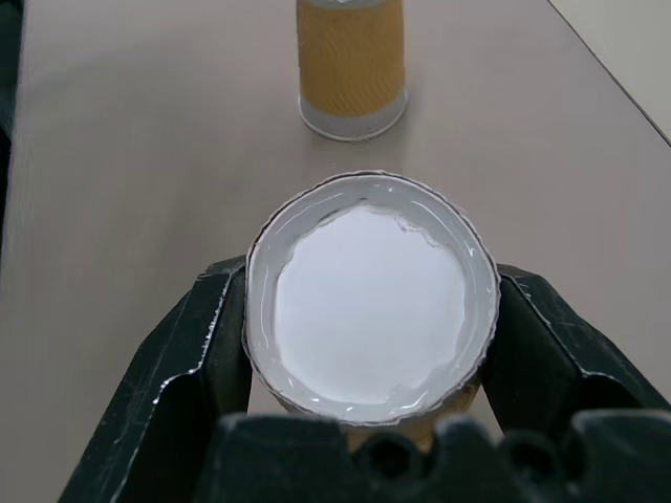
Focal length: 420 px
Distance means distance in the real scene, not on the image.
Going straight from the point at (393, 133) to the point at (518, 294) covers twenty-two centimetres.
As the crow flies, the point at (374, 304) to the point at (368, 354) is one centimetre.
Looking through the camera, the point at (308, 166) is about twenty-six centimetres away.
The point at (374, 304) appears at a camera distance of nine centimetres.
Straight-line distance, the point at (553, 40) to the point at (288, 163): twenty-three centimetres.
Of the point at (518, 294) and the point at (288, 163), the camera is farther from the point at (288, 163).
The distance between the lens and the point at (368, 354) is eight centimetres.
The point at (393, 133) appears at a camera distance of twenty-seven centimetres.
